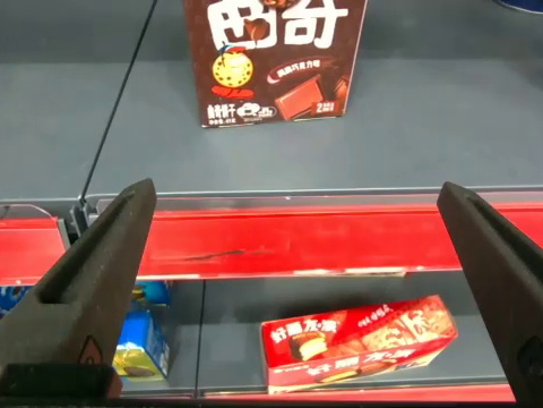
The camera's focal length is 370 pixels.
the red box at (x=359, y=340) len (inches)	10
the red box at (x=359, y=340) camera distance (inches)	18
